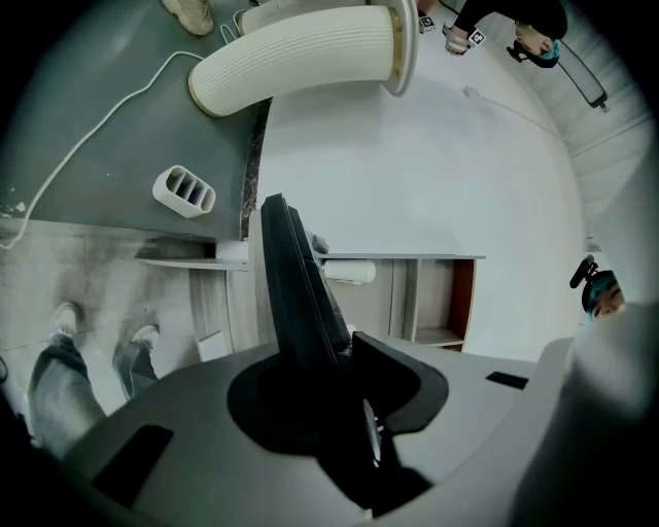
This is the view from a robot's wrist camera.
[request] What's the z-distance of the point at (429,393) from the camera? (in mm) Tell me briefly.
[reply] The range from the camera to the point at (429,393) is 41 millimeters.
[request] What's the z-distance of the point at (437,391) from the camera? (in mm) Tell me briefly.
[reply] The range from the camera to the point at (437,391) is 41 millimeters.
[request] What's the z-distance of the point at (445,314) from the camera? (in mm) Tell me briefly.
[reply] The range from the camera to the point at (445,314) is 429 millimeters.
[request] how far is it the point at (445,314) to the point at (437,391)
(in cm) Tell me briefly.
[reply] The real-world distance between the point at (445,314) and the point at (437,391) is approximately 52.6 centimeters.
